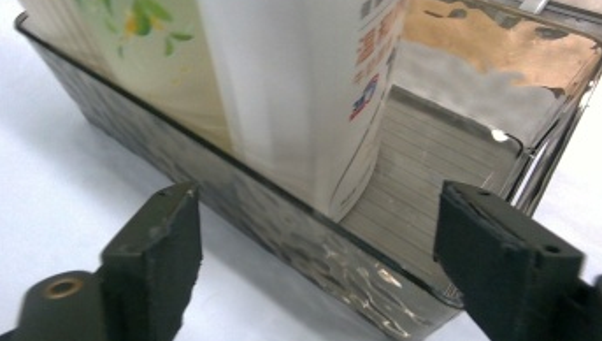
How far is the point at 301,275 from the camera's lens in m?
0.20

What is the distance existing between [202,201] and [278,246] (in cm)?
5.8

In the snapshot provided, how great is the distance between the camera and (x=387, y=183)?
0.23 metres

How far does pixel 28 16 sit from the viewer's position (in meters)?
0.20

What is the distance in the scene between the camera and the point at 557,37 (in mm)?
193

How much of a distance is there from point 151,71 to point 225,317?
120mm

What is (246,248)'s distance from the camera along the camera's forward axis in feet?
0.68

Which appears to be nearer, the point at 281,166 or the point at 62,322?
the point at 62,322

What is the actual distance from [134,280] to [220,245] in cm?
14.3

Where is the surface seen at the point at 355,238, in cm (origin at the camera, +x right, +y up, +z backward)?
(1.8, -2.2, -12.6)

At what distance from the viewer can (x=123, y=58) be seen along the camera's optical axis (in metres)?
0.15

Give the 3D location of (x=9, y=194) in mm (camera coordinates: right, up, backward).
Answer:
(-184, -15, -231)

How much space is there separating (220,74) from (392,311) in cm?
10.9

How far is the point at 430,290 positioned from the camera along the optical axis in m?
0.12

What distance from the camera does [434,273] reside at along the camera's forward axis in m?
0.20

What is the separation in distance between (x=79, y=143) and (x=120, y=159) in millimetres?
35

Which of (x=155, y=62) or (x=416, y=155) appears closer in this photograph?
(x=155, y=62)

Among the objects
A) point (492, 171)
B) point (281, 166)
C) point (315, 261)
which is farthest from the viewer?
point (492, 171)

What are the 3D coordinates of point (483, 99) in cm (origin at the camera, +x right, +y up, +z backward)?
(11.1, 4.3, -23.8)

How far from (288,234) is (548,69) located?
6.36 inches

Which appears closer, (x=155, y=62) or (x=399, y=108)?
(x=155, y=62)

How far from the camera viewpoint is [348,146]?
153mm

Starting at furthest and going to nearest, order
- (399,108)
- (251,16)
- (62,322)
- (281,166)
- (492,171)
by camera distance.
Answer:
1. (399,108)
2. (492,171)
3. (281,166)
4. (251,16)
5. (62,322)
